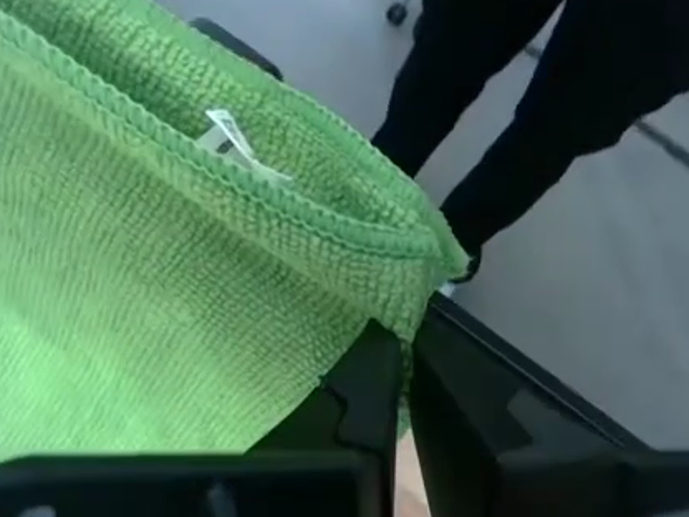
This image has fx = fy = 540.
[INFO] which farther point [163, 25] vs point [459, 474]: point [163, 25]
[INFO] depth to point [287, 358]: 12 cm
[INFO] point [360, 434] camera range: 6 cm
[INFO] point [325, 265] z distance from camera: 10 cm
[INFO] camera depth of point [192, 47]: 11 cm
[INFO] spatial distance point [360, 434] to point [163, 25]: 9 cm
[INFO] depth at point [134, 73]: 11 cm
